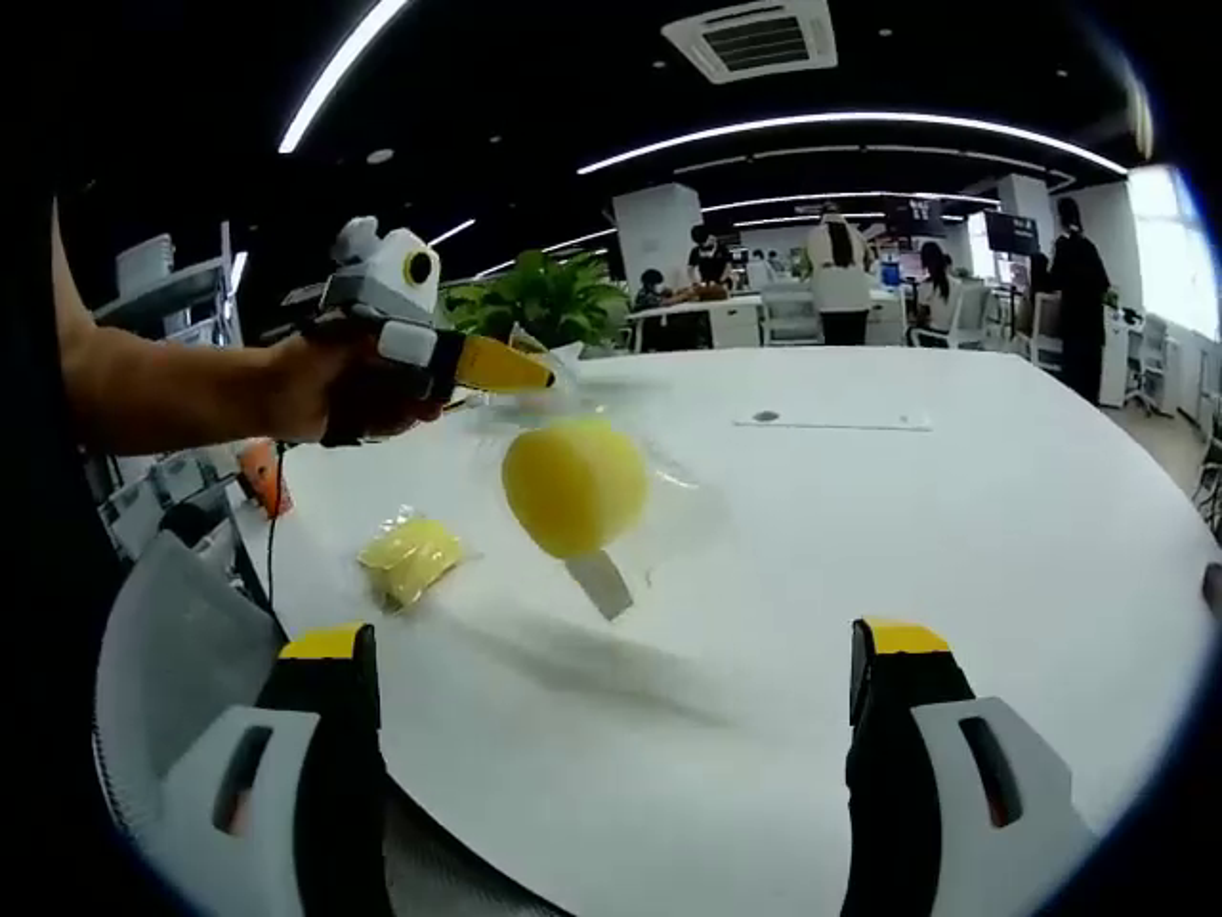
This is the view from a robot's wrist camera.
<question>If the pale yellow bagged block seen at (411, 554) had to go to where the yellow ball seen at (571, 486) is, what would the move be in the camera's left/right, up/down and forward/back directions? In centimeters, please.</question>
<answer>16.6 cm right, then 7.9 cm up, then 13.6 cm back</answer>
<question>Which horizontal direction in the frame leads the white worktop seen at (919, 554) to the pale yellow bagged block seen at (411, 554)?</question>
<answer>left</answer>
<question>Is the width of the yellow ball seen at (571, 486) smaller than 5.2 cm? (yes/no)</question>
<answer>no</answer>
